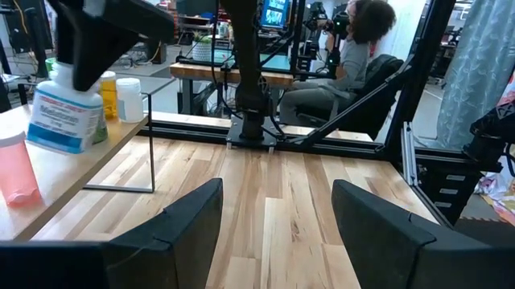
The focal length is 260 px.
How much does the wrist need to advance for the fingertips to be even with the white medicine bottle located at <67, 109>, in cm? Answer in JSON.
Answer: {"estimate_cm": 14.9}
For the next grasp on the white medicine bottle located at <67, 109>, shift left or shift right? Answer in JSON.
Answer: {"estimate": "left"}
